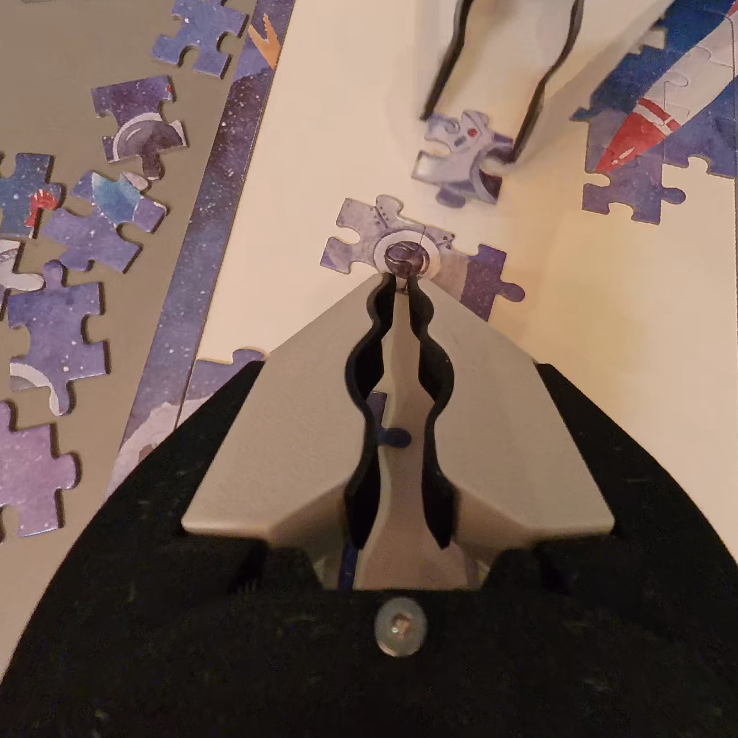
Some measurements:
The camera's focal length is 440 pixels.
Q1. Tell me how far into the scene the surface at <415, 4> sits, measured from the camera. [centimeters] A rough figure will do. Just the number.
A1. 17

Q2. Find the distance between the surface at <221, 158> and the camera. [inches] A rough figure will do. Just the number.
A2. 6

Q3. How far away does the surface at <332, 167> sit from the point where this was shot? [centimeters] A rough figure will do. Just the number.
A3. 16

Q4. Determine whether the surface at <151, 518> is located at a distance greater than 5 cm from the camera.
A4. yes

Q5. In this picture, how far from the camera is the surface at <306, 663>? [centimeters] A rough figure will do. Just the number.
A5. 5

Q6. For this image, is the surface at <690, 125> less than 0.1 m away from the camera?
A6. no

